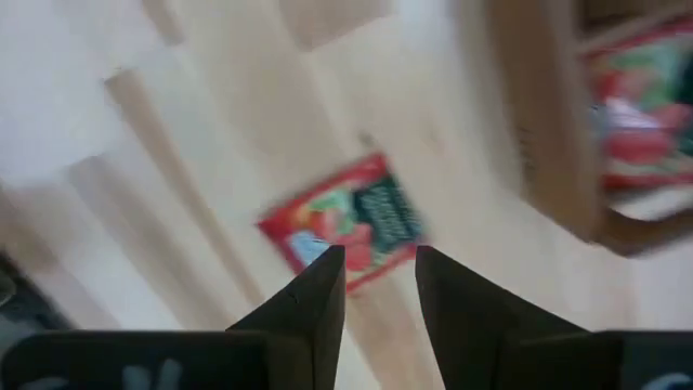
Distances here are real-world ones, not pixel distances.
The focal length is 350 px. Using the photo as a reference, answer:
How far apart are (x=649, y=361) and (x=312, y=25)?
156 mm

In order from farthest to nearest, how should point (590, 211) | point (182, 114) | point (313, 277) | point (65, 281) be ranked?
point (65, 281), point (182, 114), point (590, 211), point (313, 277)

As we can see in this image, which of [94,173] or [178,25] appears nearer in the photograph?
[178,25]

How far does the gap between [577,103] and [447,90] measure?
0.187 ft

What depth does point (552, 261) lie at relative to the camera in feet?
0.688

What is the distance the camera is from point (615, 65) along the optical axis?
12.5 centimetres

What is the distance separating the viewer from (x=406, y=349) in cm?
22.6

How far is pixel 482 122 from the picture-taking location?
0.575 ft

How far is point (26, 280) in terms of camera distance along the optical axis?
0.186 m

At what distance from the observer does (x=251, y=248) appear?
0.191m

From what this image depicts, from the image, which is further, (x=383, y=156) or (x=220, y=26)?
(x=383, y=156)

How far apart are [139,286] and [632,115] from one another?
24.7 centimetres

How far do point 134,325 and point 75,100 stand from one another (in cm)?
12.7

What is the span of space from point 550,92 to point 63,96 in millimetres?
208

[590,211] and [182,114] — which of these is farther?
[182,114]

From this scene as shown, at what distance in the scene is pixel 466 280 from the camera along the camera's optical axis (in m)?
0.079

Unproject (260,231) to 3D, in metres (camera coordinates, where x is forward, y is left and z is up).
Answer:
(0.187, 0.047, -0.018)

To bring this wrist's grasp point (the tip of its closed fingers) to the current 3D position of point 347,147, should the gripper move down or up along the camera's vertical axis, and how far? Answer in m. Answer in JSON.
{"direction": "up", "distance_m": 0.043}

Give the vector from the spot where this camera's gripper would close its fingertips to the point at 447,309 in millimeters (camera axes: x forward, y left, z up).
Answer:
(-28, -12, -7)

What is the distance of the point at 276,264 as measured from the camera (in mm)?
195

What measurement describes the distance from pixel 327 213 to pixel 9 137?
15.2 cm

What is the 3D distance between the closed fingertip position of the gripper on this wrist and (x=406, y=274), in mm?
102

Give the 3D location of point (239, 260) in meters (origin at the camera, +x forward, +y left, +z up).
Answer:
(0.193, 0.059, -0.035)

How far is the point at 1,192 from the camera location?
16.9 centimetres

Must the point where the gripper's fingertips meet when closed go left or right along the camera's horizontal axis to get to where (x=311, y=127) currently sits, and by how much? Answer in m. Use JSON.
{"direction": "left", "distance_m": 0.028}

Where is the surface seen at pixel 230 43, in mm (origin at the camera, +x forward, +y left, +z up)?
(153, 52, 67)

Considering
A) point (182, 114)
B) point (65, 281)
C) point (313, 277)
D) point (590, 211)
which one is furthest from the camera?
point (65, 281)
